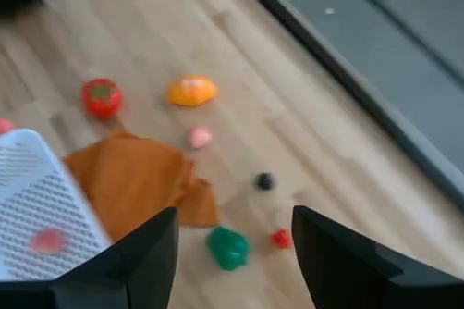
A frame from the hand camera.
Scanning the picture right to left like Arabic text, which would you reach first, the red ball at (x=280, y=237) or the round pink fruit at (x=200, y=138)?
the red ball
Seen from the reverse side of a transparent slide of this photo, which side of the red ball is the round pink fruit at (x=200, y=138) on: right or left?
right
